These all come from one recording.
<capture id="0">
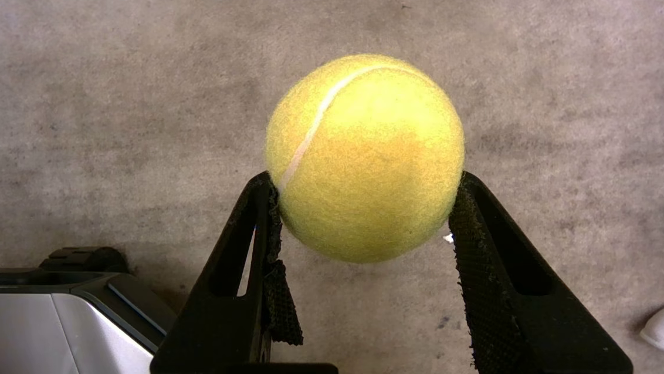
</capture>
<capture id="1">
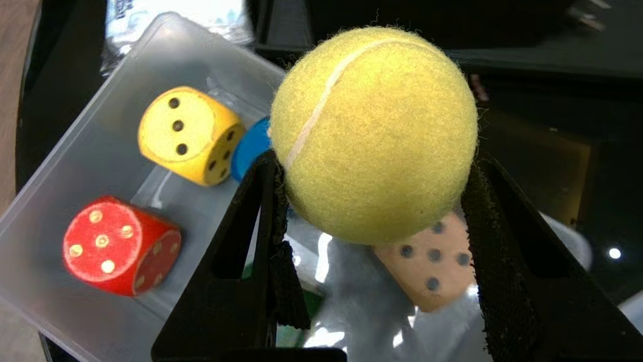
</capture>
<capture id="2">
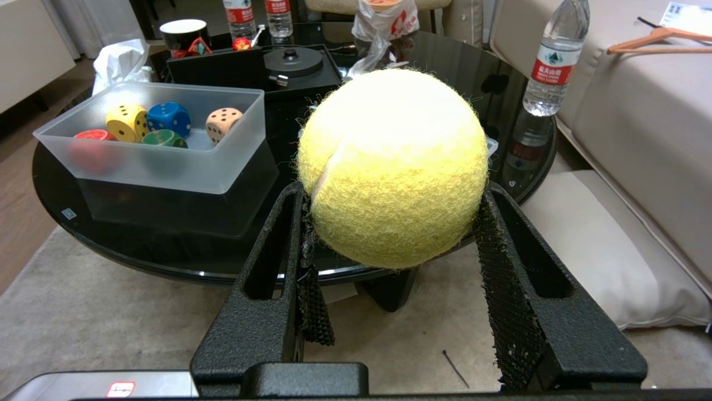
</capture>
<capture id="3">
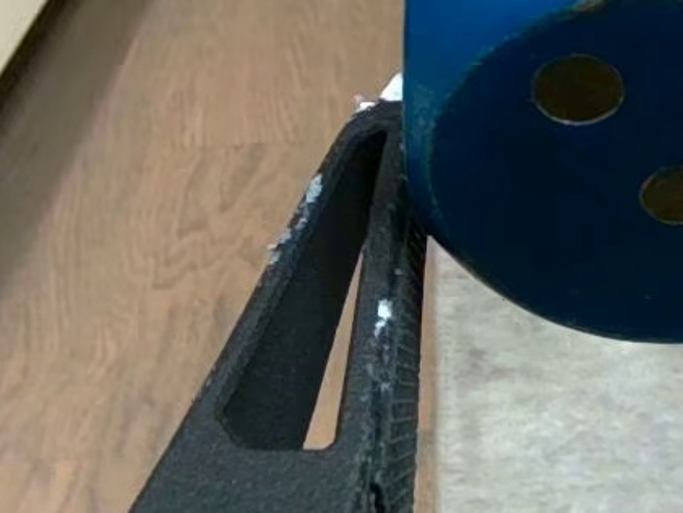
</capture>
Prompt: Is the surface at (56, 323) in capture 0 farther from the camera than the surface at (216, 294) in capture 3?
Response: no

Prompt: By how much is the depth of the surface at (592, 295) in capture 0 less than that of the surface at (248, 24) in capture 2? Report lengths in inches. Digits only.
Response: 13.2

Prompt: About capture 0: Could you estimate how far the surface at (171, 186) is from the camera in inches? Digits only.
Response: 21.4

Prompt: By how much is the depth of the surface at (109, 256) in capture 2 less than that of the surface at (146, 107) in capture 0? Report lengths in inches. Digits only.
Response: 4.9

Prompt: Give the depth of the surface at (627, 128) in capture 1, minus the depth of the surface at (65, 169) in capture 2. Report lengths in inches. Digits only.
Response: -10.7

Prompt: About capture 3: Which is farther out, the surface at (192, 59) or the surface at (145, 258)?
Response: surface at (192, 59)

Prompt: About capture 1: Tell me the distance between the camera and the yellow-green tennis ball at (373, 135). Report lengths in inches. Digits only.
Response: 3.5

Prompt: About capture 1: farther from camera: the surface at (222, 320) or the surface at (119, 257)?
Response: surface at (119, 257)

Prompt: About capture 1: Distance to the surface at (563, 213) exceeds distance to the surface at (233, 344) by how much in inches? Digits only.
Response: 7.8

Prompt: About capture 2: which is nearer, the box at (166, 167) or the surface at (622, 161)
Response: box at (166, 167)

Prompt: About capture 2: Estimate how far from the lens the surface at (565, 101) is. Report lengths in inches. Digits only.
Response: 42.8

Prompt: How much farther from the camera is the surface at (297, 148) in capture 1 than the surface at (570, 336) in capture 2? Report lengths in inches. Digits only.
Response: 1.2

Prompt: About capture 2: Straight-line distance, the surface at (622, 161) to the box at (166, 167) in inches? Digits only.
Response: 38.5

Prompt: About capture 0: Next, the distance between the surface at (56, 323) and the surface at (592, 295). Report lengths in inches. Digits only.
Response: 25.8

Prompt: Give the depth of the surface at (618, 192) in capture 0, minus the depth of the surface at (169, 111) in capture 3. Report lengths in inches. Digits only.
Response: -27.8

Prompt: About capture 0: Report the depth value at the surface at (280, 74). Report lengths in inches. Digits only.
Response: 21.4

